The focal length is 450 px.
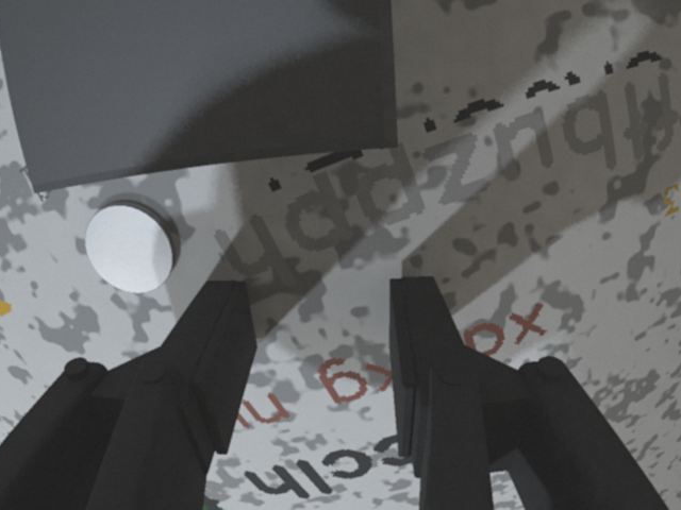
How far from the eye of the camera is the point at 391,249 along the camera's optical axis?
0.09 meters

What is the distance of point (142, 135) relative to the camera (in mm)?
39

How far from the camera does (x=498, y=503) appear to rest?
14.6 cm

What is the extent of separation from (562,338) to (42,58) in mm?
120

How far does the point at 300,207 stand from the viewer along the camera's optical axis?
0.09 metres

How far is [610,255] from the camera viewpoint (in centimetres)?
9.4

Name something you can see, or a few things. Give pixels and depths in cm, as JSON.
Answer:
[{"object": "coin", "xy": [130, 247], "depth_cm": 8.8}]

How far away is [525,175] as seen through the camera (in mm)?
84

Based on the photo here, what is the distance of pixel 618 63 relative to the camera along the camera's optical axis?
7.2cm

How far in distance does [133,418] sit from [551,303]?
0.304ft

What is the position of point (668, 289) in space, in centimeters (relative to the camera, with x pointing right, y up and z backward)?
(9.0, -1.0, -10.0)

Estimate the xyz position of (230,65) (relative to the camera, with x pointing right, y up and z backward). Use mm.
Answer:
(-10, 17, -36)

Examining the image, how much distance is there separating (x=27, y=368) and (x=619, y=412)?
0.19 metres

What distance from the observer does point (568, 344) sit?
0.351 feet
